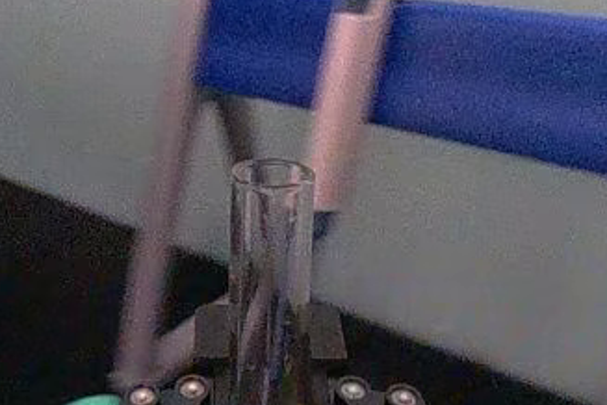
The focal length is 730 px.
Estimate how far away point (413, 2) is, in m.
0.38
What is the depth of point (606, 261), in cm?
45.1
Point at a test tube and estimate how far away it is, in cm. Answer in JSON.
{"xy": [281, 355], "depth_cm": 14.1}
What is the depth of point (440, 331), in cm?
53.2
